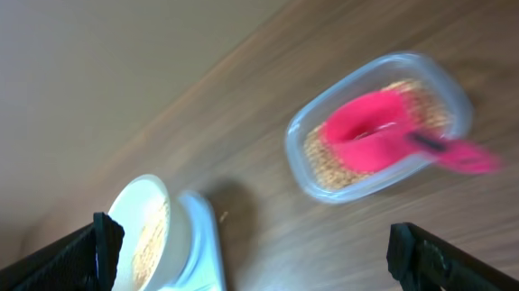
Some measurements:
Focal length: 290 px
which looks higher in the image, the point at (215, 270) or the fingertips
The fingertips are higher in the image.
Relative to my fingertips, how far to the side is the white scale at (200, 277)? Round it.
Compared with the fingertips, the white scale at (200, 277) sits off to the side by 3 inches left.
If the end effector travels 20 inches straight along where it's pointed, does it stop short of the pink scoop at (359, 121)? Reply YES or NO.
NO
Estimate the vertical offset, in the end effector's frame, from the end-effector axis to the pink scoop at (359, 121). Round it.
In the end effector's frame, the vertical correction needed to align with the pink scoop at (359, 121) is 2 inches down.
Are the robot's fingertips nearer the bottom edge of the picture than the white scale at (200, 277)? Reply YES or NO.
NO.
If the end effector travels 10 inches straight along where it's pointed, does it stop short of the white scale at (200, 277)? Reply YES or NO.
NO
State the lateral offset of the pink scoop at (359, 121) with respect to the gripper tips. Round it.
The lateral offset of the pink scoop at (359, 121) from the gripper fingertips is 4 inches right.
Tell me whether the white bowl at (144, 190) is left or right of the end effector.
In this image, the white bowl at (144, 190) sits on the gripper's left.
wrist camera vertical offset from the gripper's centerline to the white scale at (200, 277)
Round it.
The TCP, moving up or down in the tool frame to center on the white scale at (200, 277), needs to go 11 inches down.
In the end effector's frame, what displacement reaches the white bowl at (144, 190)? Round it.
Measured from the fingertips in the end effector's frame, the white bowl at (144, 190) lies 7 inches left, 8 inches down and 12 inches forward.
